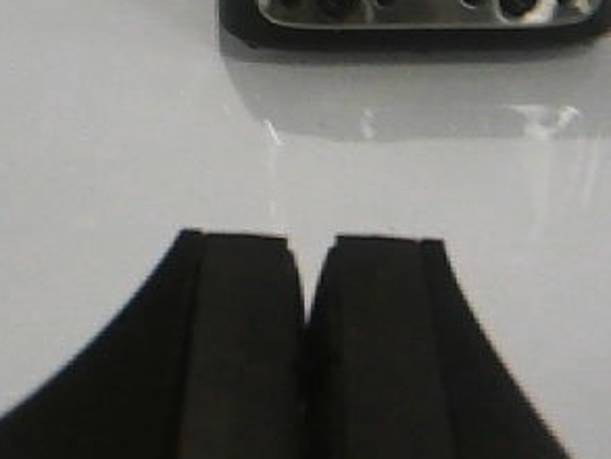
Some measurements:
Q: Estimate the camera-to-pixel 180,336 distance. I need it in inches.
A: Approximately 3.8 inches
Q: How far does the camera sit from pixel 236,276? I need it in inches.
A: Approximately 4.2 inches
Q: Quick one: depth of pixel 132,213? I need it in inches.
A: Approximately 20.8 inches
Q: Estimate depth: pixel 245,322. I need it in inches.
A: Approximately 3.9 inches
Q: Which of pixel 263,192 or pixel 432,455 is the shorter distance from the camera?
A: Pixel 432,455
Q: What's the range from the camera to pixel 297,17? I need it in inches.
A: Approximately 25.0 inches
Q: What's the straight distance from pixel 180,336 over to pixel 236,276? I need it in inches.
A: Approximately 0.5 inches
